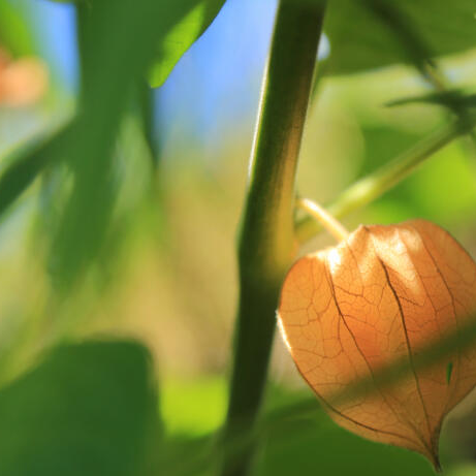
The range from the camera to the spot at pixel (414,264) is 25.0 centimetres.
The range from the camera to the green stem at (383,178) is 26.5 centimetres.
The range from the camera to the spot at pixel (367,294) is 24.9 centimetres.
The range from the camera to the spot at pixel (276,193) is 23.9 centimetres.
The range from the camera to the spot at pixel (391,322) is 24.7 centimetres.
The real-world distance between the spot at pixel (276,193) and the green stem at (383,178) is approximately 3.2 centimetres.
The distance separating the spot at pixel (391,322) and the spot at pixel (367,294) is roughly 0.6 centimetres.
